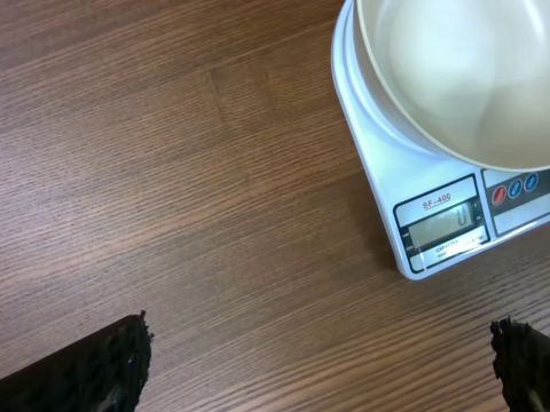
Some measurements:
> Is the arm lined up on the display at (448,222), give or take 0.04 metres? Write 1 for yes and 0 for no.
0
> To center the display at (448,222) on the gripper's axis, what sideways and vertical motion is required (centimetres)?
right: 8.7 centimetres / down: 5.9 centimetres
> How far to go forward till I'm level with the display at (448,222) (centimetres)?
~17.1 centimetres
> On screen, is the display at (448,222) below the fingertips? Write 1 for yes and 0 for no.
0
